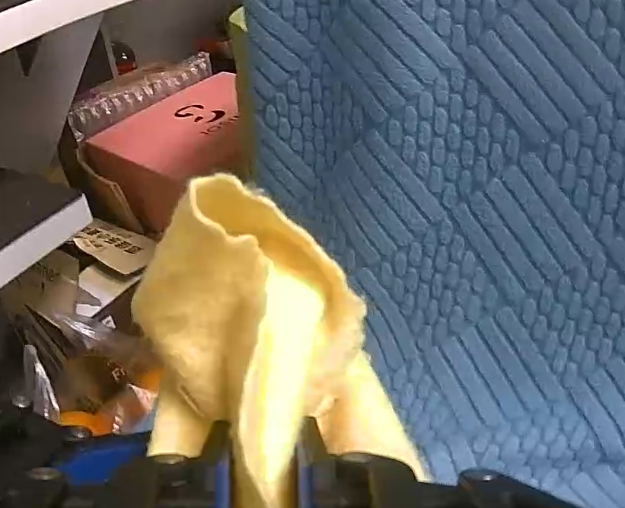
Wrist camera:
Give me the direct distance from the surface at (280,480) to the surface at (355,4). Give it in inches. 10in
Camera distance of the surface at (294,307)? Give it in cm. 13cm
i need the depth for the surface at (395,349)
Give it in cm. 35cm
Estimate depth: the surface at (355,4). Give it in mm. 285mm
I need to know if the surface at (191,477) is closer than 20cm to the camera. yes
